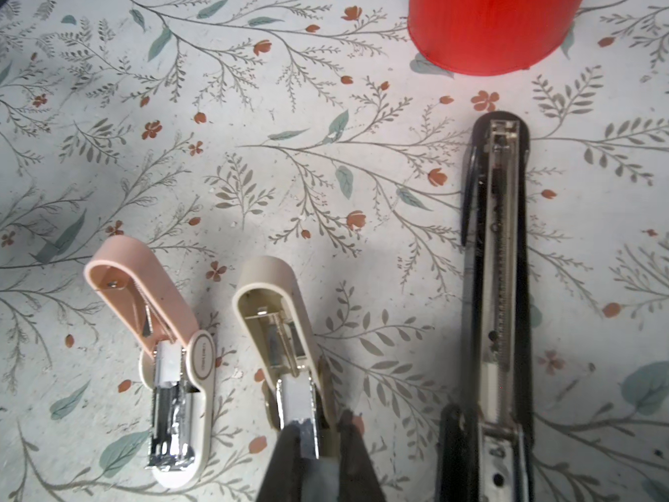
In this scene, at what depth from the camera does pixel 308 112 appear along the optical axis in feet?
0.762

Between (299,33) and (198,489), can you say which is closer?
(198,489)

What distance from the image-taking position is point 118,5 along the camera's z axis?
0.318 metres

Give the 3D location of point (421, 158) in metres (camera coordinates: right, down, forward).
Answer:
(0.052, -0.053, 0.206)

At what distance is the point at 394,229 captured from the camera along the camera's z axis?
19.1 centimetres

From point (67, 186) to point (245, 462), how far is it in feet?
0.736

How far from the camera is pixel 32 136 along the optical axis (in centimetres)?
26.7

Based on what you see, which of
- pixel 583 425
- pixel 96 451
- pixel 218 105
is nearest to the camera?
pixel 583 425

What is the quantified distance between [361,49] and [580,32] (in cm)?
14.2

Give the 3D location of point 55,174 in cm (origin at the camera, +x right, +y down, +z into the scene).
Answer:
(-21.3, -5.5, 24.7)

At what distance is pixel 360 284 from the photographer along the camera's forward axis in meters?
0.183

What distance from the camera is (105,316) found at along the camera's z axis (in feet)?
0.649

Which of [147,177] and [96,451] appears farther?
[147,177]

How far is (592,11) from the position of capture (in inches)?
8.97

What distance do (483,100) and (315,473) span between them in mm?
216

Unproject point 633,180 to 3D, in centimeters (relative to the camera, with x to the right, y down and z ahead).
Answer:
(15.7, -3.5, 18.2)

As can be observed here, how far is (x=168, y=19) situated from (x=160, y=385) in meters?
0.298

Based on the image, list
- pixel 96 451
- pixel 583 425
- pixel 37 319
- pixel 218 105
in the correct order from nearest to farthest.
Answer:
pixel 583 425
pixel 96 451
pixel 37 319
pixel 218 105

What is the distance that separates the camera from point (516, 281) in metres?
0.146

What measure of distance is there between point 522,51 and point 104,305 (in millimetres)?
295

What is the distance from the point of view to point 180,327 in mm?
152

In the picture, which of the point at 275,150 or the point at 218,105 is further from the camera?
the point at 218,105

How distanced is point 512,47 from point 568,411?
18.8cm
